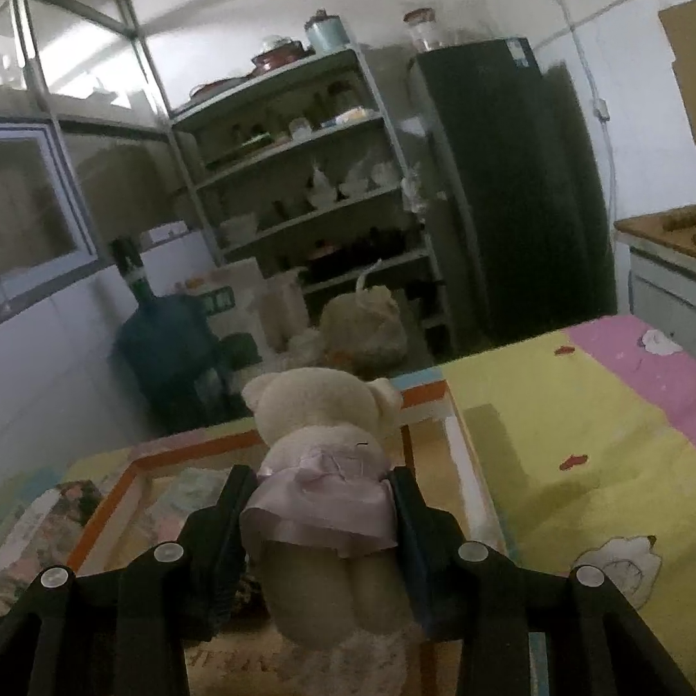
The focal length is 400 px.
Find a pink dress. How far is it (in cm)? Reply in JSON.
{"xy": [334, 500], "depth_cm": 9.2}
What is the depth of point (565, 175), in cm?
138.2
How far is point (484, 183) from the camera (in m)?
1.448
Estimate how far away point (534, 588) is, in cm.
6.5
